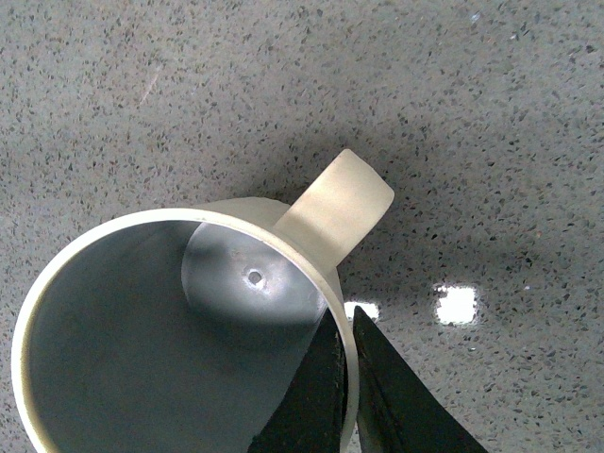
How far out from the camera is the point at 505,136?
16.2 centimetres

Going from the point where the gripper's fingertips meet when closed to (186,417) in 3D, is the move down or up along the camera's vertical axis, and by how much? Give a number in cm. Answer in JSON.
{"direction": "down", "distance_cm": 3.6}

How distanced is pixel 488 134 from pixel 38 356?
177mm

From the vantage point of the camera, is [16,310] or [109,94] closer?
[109,94]

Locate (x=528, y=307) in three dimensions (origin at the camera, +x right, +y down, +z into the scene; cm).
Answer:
(10.0, 3.4, 16.6)

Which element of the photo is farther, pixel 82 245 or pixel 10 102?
pixel 10 102

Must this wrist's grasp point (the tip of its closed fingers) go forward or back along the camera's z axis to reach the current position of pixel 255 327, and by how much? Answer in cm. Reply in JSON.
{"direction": "forward", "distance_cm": 6.4}

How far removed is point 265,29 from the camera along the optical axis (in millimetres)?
179

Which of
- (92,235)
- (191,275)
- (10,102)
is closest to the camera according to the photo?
(92,235)

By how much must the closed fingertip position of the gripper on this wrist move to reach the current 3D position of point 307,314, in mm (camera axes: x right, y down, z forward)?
(-6, 13, 60)

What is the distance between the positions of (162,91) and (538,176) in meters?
0.183

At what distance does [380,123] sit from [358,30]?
43 millimetres

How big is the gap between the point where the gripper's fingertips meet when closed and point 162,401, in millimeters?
62

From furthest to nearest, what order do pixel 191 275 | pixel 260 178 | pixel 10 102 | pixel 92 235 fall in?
pixel 10 102 → pixel 260 178 → pixel 191 275 → pixel 92 235

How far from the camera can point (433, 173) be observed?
16.9 centimetres

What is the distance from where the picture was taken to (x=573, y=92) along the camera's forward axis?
6.10 inches

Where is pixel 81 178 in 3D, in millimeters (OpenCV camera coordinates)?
(-122, -29, 207)

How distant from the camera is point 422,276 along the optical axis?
0.174 meters

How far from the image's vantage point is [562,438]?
16.8 centimetres

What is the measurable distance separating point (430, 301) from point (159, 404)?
12.1 centimetres

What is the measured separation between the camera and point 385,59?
169 millimetres

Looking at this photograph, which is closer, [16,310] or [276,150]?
[276,150]

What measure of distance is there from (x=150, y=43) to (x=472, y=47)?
15.6cm

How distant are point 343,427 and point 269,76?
0.155 metres

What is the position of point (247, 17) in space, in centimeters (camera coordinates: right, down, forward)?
(-2.6, -10.3, 18.0)

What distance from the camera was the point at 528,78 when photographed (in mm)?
158

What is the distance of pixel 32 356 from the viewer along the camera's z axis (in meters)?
0.085
